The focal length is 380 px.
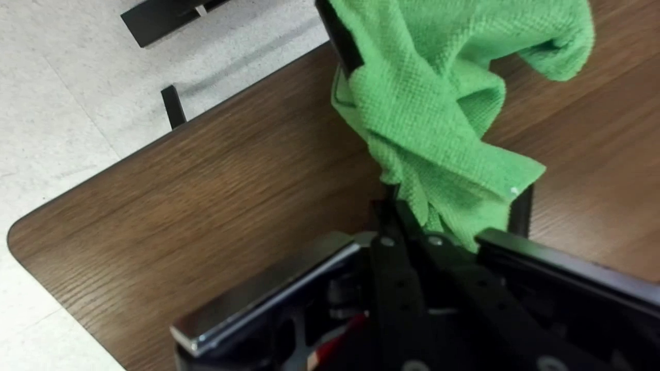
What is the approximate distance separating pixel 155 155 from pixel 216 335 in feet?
0.482

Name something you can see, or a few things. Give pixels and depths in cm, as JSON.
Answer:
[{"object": "green towel", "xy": [425, 118], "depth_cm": 15.7}, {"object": "wood-grained counter", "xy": [216, 205], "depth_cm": 21.9}]

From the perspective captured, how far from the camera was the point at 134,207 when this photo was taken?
0.212 m

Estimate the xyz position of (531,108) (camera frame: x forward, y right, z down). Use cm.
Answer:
(23.9, 12.7, -4.9)

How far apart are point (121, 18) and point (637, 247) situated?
0.909 meters

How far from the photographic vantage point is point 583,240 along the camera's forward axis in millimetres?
279

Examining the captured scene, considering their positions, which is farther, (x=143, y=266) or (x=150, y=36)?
(x=150, y=36)

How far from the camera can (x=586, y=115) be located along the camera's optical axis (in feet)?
0.808

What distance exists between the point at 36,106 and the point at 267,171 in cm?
85.0

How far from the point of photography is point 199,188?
0.215 metres

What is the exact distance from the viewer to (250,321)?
0.093 m

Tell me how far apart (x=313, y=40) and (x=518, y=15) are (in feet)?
2.469

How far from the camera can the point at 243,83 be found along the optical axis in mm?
859

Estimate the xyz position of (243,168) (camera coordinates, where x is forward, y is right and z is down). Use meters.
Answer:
(0.215, -0.050, -0.011)

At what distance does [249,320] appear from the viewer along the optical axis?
0.093 m

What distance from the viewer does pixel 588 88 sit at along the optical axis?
24.1 centimetres

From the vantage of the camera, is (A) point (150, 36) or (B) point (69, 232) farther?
(A) point (150, 36)

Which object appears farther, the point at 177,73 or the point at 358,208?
the point at 177,73
